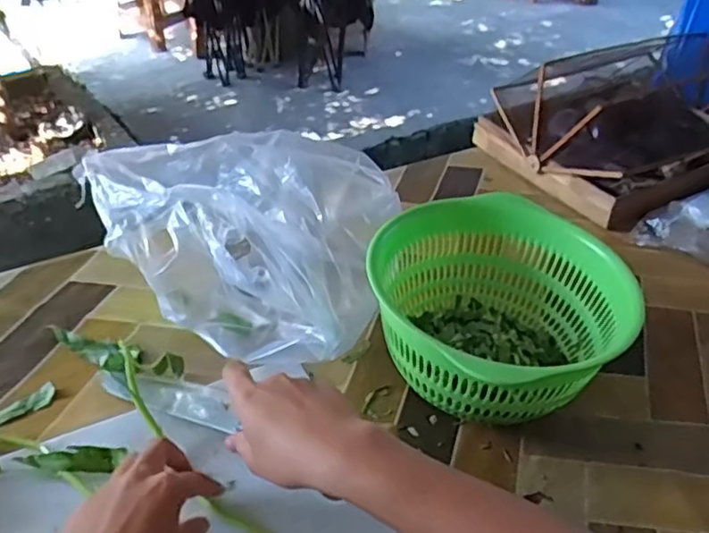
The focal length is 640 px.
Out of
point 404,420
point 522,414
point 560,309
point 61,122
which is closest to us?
point 522,414

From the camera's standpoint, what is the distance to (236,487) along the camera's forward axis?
48.7cm

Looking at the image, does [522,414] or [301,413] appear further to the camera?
[522,414]

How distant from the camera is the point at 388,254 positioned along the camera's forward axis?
55.6 cm

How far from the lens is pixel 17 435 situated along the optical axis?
1.696 feet

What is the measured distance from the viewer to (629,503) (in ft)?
1.668

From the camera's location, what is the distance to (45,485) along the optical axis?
18.53 inches

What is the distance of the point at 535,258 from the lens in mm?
625

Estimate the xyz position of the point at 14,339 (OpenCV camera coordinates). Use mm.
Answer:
(-316, 68, 597)

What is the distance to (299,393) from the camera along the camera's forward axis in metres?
0.418

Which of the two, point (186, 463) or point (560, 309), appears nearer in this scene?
point (186, 463)

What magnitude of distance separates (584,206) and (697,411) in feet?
1.055

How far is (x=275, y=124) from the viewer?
2.779 m

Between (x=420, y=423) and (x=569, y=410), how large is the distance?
140mm

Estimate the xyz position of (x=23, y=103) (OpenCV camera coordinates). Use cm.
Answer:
(-132.8, -65.4, 257.6)

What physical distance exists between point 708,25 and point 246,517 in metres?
0.985

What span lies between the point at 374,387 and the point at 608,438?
212 millimetres

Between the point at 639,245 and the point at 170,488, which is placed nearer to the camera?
the point at 170,488

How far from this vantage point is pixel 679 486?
0.526m

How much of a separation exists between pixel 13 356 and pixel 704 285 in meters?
0.736

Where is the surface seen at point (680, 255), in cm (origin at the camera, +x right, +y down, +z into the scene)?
(39.1, -1.3, 76.9)

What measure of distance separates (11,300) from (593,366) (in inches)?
21.49

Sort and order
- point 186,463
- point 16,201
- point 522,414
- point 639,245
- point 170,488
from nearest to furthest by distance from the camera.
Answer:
point 170,488, point 186,463, point 522,414, point 639,245, point 16,201
